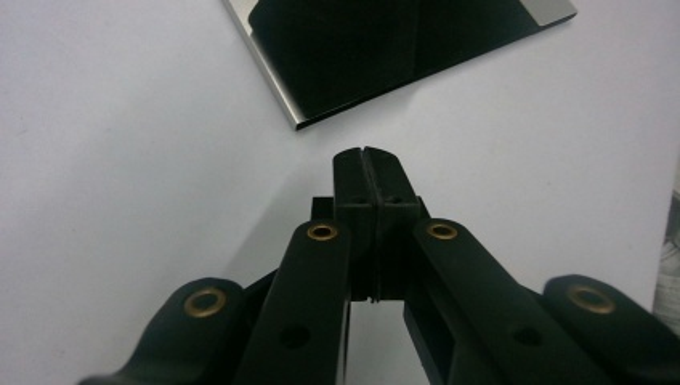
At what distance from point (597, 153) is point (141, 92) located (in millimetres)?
193

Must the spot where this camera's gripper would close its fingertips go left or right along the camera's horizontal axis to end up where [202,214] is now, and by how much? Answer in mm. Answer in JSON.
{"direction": "left", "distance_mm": 50}

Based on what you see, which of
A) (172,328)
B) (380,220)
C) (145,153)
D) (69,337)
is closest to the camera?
(172,328)

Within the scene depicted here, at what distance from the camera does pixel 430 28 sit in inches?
6.20

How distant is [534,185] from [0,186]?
0.190 metres

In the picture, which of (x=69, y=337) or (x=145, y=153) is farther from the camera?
(x=145, y=153)

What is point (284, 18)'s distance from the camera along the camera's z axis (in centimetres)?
14.5

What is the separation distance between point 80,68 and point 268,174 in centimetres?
7.7

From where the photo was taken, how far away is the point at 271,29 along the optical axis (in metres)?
0.142

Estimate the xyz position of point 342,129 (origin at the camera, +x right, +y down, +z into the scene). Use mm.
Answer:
(1, -25, 136)

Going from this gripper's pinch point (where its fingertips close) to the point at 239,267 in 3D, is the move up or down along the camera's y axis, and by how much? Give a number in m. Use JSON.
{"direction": "down", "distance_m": 0.029}

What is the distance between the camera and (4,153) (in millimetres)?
110

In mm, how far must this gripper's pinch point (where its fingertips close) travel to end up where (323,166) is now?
25

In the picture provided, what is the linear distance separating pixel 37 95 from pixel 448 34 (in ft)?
0.532

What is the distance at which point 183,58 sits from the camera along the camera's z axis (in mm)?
133

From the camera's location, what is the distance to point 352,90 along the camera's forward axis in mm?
140

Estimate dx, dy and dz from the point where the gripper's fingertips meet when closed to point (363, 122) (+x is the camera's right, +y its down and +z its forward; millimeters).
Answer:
(4, -23, 32)

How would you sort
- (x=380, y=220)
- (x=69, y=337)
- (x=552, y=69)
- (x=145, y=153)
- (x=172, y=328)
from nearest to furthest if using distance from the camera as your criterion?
(x=172, y=328), (x=380, y=220), (x=69, y=337), (x=145, y=153), (x=552, y=69)

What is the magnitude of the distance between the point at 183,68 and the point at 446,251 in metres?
0.118

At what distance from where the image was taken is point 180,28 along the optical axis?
137 mm

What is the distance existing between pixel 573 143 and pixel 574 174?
15 millimetres

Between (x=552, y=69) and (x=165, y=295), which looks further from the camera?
(x=552, y=69)

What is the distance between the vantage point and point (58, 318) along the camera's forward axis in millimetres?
98

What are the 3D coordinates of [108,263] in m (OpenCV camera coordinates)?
(-0.071, 0.022, 0.105)

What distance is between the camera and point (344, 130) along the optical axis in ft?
0.447

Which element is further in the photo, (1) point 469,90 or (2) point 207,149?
(1) point 469,90

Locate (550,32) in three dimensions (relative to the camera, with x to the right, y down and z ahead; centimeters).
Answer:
(10.9, -8.3, 17.9)
